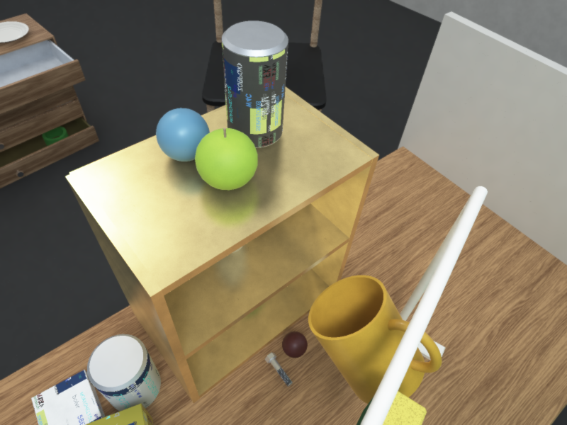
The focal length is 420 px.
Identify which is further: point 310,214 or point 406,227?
point 406,227

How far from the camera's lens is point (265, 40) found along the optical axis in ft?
1.327

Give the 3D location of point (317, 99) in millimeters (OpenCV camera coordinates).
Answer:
(121, -398, 1465)

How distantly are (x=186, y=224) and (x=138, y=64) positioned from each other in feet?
7.411

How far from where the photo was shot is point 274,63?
40.5 centimetres

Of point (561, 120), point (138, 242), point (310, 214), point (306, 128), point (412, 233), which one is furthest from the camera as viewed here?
point (412, 233)

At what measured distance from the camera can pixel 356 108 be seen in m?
2.211

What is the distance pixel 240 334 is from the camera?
0.666 meters

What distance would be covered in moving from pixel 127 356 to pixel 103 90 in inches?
78.69

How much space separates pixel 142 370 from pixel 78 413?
0.417 ft

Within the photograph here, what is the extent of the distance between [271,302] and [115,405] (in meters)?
0.275

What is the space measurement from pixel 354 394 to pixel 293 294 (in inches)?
7.27

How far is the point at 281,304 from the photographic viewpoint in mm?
704

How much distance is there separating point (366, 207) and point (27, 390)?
26.07 inches

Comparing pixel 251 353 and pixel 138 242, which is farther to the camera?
pixel 251 353

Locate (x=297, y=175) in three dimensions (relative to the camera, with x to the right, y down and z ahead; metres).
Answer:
(0.015, -0.041, 0.461)

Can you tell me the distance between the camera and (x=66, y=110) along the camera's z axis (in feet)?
5.995

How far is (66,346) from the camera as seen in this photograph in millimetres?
650

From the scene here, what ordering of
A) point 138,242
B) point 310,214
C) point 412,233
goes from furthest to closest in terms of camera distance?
point 412,233, point 310,214, point 138,242

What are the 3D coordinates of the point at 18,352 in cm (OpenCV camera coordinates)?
(-83.1, 43.9, 130.6)

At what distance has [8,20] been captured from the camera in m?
1.682

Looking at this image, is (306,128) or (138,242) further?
(306,128)

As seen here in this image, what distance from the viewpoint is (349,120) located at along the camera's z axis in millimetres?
2142
